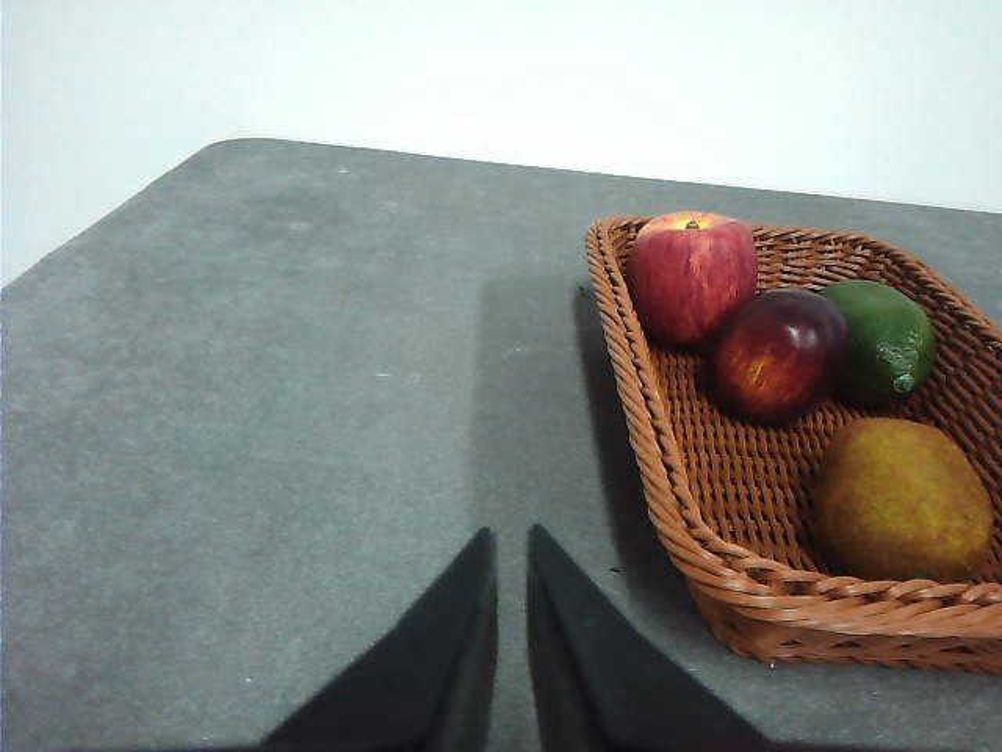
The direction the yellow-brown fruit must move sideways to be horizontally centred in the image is left.
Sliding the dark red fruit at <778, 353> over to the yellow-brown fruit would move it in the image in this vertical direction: down.
